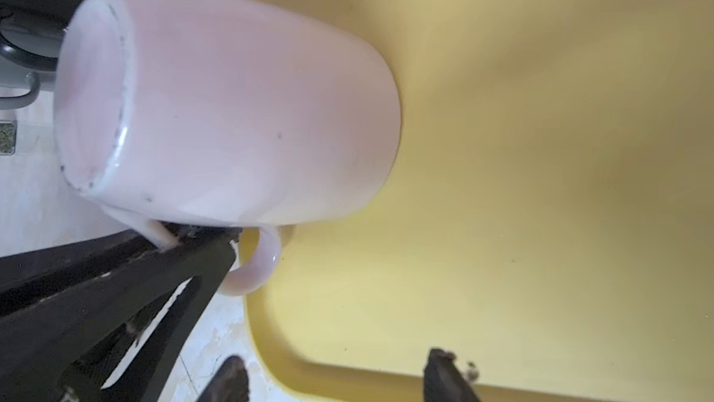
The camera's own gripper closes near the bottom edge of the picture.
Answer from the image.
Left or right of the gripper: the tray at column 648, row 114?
Right!

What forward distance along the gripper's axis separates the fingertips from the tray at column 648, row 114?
Still 4.2 cm.

